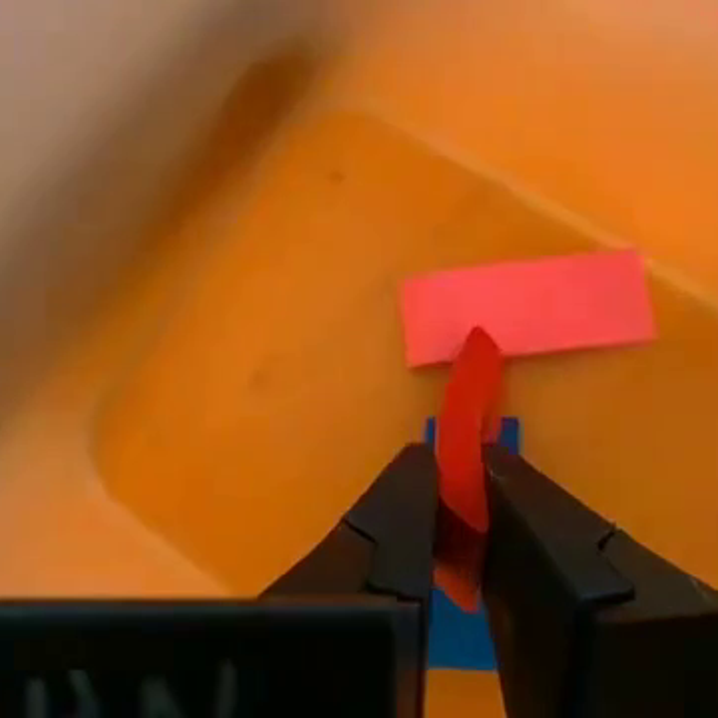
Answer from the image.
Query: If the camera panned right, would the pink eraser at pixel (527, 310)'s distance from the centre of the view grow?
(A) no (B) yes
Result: A
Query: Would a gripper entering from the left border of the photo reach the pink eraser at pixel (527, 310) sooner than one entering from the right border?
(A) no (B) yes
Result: A
